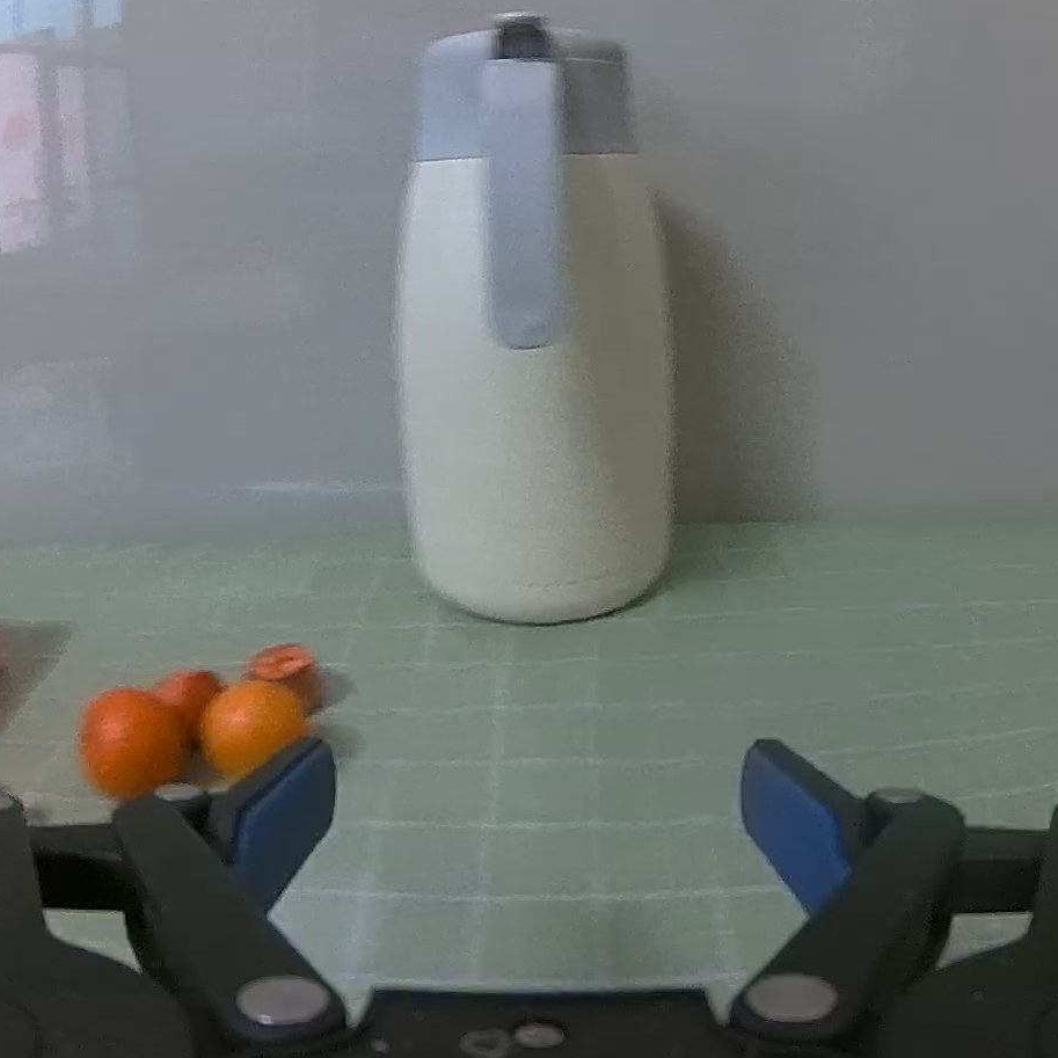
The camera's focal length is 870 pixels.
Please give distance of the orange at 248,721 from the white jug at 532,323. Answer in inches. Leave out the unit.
6.7
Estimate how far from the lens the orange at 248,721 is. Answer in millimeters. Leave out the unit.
285
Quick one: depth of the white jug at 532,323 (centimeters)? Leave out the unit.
29.2
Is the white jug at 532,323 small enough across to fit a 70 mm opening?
no
